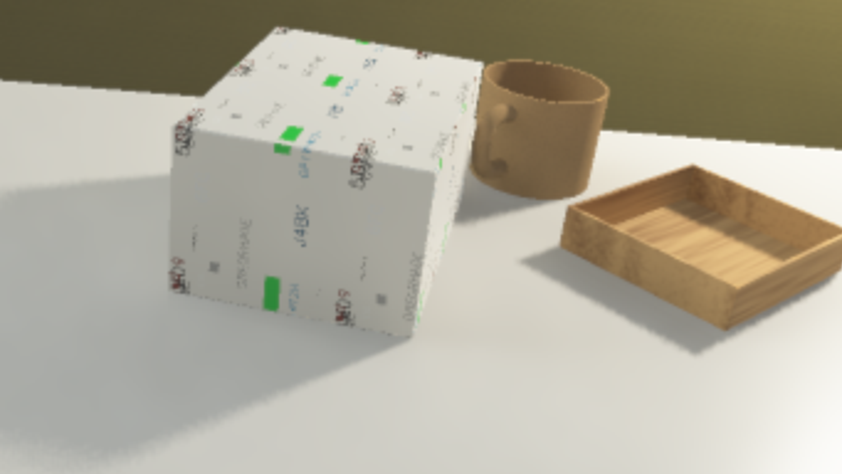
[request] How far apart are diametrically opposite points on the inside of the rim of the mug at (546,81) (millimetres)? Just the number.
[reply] 67
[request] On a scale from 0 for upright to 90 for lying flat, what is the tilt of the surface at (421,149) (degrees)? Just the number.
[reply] 90
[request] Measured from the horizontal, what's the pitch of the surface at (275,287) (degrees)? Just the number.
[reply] 90
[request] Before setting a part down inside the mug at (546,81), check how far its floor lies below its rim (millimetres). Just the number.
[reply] 54
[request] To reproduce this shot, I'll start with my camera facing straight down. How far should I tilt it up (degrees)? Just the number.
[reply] 65
